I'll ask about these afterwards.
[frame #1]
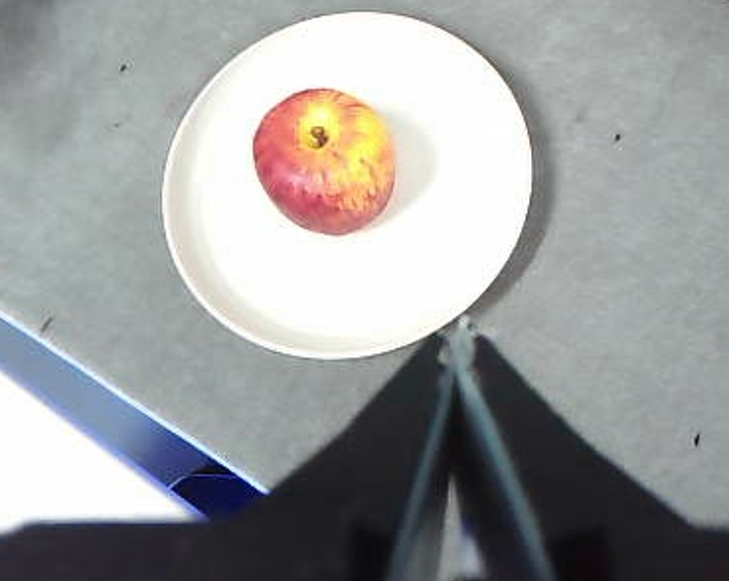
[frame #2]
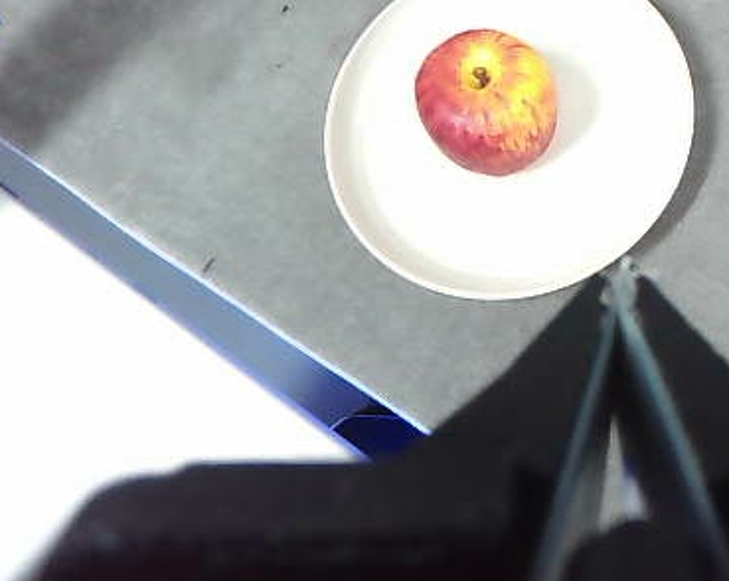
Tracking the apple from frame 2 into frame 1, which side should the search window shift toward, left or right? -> Left
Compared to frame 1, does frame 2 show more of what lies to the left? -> Yes
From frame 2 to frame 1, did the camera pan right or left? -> Right
